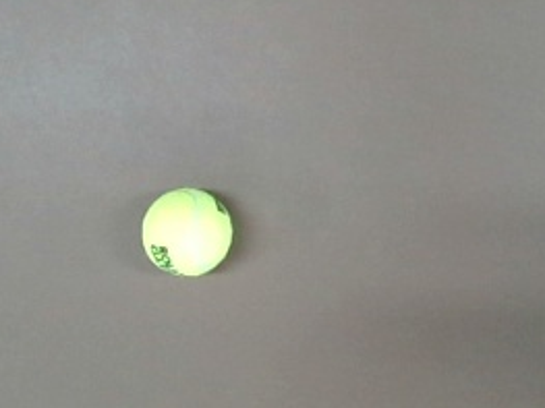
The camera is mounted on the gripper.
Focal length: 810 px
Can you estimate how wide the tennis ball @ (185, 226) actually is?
6.4 cm
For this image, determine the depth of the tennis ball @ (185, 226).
59.2 cm
